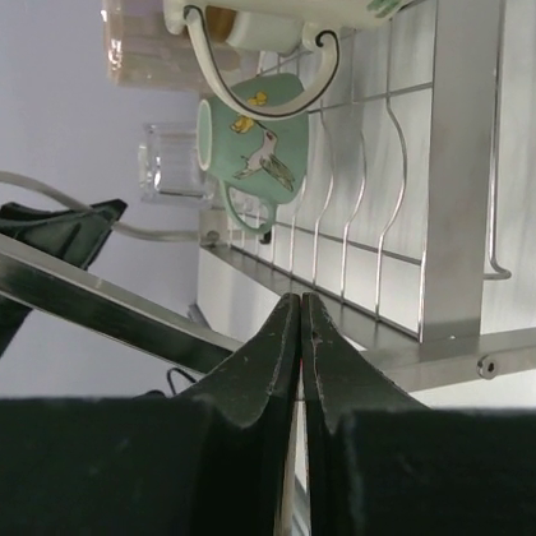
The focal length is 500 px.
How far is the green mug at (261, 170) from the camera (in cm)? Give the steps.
Actual size ~ 7.5 cm
Edges: (200, 159), (303, 178)
Size in pixels = sqrt((303 - 200)**2 + (178 - 159)**2) = 105 px
Depth = focal length * actual size / size in pixels = 500 * 7.5 / 105 = 35.7 cm
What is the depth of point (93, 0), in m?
0.73
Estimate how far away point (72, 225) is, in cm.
45.3
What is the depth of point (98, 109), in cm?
77.5
